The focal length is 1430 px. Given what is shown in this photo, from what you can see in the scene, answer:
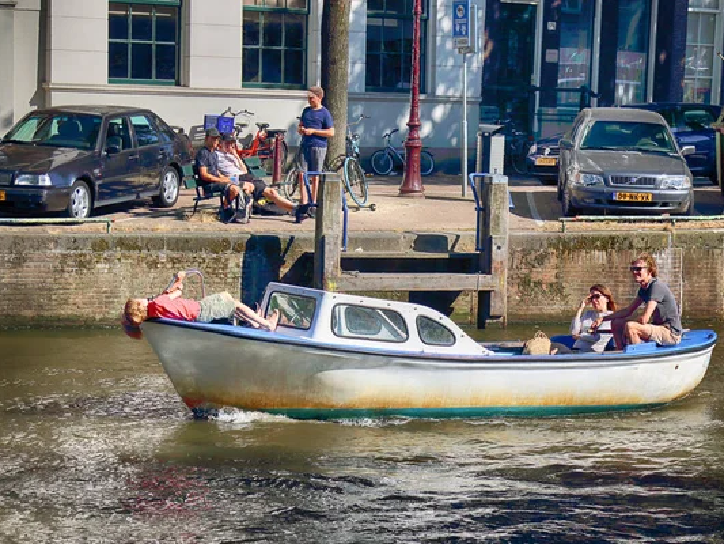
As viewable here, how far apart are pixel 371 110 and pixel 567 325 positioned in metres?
9.22

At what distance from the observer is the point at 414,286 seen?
1692 cm

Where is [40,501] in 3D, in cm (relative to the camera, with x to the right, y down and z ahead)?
(-251, 179, 1116)

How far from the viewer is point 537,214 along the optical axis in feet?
66.1

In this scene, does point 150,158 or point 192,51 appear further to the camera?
point 192,51

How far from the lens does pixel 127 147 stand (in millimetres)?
19480

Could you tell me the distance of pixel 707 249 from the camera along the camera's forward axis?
61.5 ft

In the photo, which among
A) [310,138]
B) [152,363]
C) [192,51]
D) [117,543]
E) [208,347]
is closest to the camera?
[117,543]

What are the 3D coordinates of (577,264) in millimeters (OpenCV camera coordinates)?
(2779, -96, 18395)

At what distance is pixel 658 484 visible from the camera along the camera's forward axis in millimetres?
12050

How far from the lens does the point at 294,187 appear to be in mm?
19952

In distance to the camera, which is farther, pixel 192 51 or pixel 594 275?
pixel 192 51

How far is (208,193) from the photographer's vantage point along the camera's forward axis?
60.6 ft

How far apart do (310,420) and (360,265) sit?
4247 mm

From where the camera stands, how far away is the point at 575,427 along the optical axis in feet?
46.2

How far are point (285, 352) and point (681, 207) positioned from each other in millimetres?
7778

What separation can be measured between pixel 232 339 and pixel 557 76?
18.3 metres

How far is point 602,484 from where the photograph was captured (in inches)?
473

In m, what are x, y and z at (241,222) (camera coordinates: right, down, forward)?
(-1.56, -0.64, 18.45)

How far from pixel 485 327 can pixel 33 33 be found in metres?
10.6

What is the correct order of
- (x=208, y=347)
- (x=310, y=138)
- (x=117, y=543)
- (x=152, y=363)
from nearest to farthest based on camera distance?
(x=117, y=543) → (x=208, y=347) → (x=152, y=363) → (x=310, y=138)

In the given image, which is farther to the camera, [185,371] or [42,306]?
[42,306]

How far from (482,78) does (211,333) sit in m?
16.9
